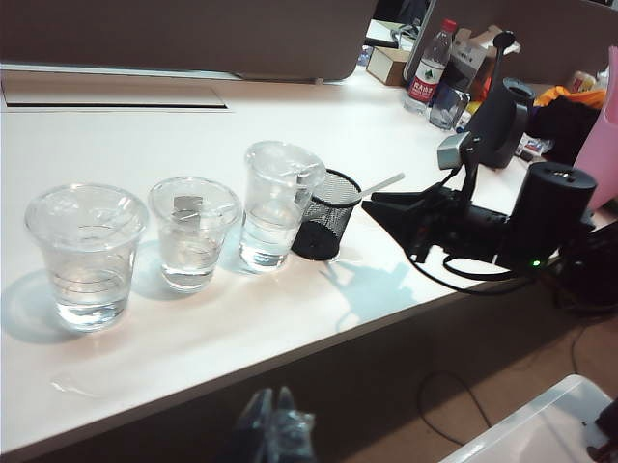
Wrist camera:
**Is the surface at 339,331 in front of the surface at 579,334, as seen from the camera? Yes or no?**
Yes

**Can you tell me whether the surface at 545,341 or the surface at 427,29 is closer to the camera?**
Closer: the surface at 427,29

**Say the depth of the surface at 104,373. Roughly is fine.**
Roughly 41 centimeters from the viewpoint.

